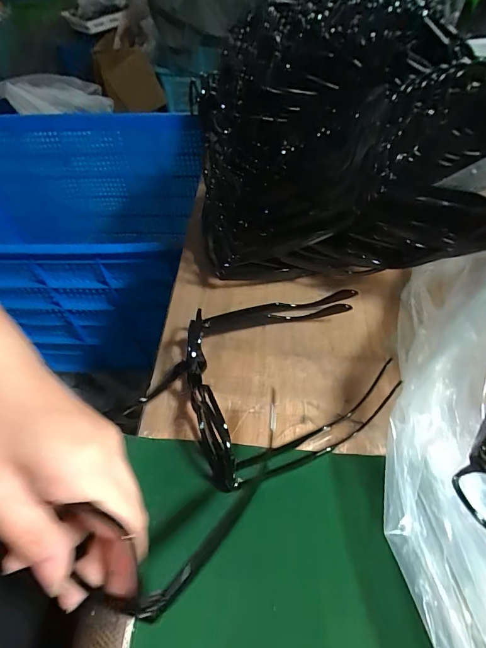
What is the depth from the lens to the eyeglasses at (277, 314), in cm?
31.7
